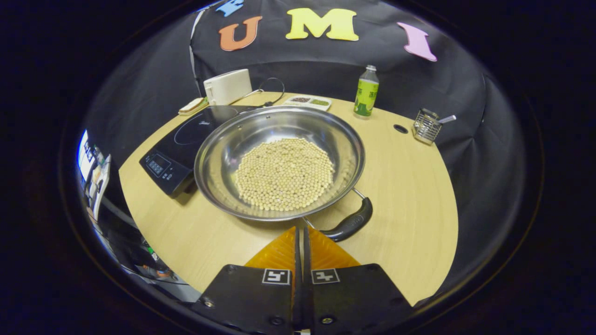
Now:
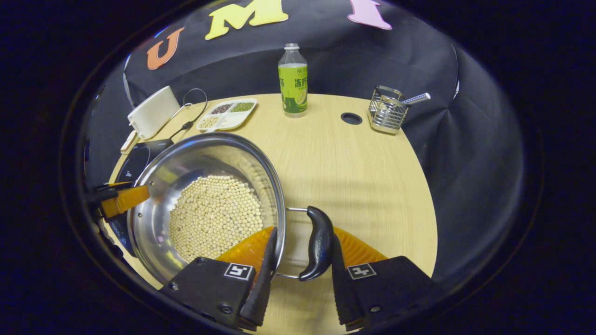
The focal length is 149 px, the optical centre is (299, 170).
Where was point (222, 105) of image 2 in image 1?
[299, 97]
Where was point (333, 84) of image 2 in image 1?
[387, 102]
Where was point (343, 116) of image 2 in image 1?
[395, 126]
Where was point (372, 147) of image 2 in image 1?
[414, 149]
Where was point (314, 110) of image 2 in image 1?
[374, 118]
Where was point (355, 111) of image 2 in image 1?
[403, 125]
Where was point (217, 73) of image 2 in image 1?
[293, 71]
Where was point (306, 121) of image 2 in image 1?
[369, 124]
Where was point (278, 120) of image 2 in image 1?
[349, 118]
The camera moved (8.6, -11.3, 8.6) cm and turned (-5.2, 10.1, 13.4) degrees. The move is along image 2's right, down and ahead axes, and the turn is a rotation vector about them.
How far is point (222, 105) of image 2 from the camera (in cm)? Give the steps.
Match in image 1: (299, 97)
Lens distortion: too large to triangulate
Estimated depth ≈ 40.3 cm
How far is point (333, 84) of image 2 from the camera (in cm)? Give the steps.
Match in image 1: (387, 102)
Lens distortion: too large to triangulate
Estimated depth ≈ 48.6 cm
